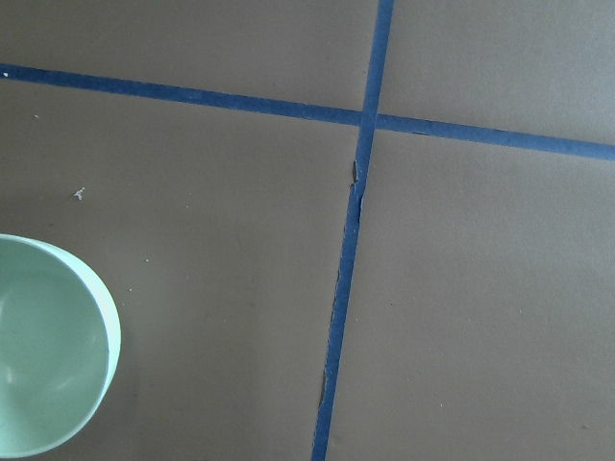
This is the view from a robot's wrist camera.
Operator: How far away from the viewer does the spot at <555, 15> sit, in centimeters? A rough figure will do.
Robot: 29
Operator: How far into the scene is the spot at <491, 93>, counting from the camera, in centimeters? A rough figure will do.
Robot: 30
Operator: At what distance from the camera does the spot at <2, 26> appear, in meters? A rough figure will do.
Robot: 0.30
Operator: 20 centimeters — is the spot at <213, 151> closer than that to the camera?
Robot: no
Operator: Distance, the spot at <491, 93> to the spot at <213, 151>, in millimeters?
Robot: 190
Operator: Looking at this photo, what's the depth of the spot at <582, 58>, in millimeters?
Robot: 293
